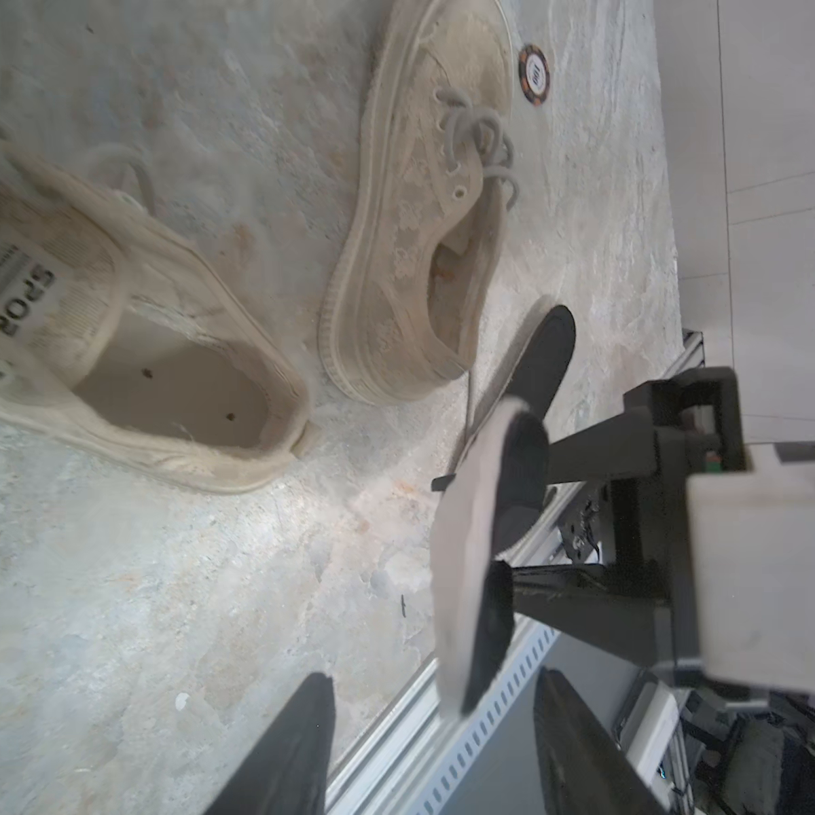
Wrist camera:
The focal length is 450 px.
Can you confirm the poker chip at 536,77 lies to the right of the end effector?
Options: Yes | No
Yes
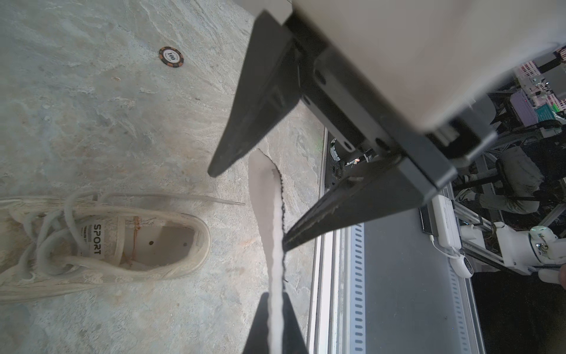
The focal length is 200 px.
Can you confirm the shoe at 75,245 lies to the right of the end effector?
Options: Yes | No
No
